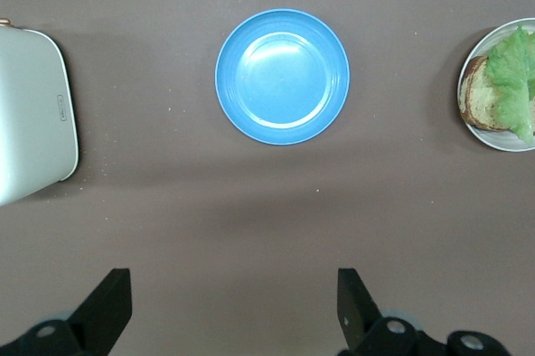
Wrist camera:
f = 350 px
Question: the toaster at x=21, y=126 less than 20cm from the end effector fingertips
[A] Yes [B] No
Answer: [B]

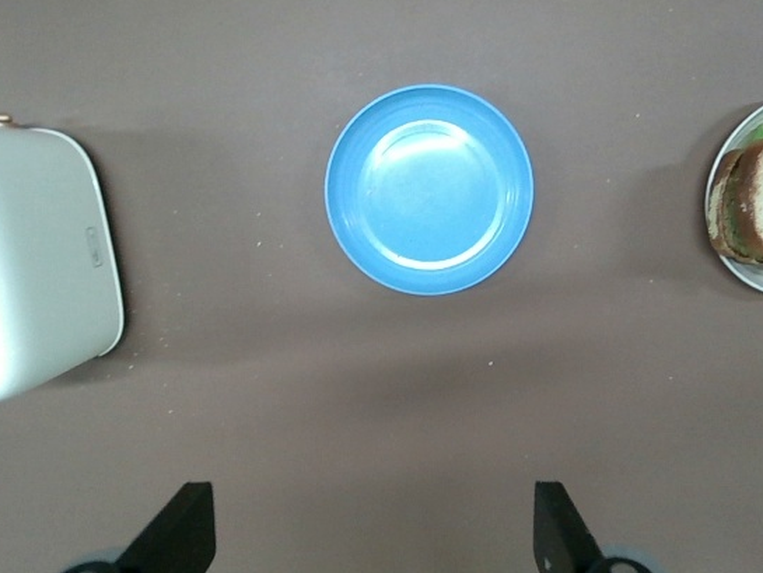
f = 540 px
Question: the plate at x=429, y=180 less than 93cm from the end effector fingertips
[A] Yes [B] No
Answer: [A]

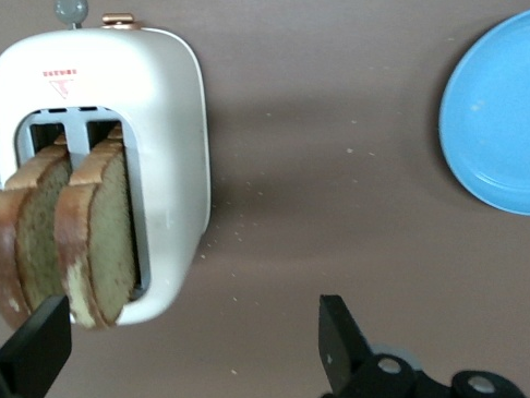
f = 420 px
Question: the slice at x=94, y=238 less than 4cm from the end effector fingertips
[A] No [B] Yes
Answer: [A]

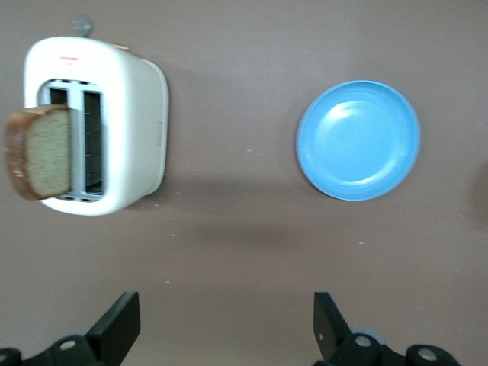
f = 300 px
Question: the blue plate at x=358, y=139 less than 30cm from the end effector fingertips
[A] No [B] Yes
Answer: [A]

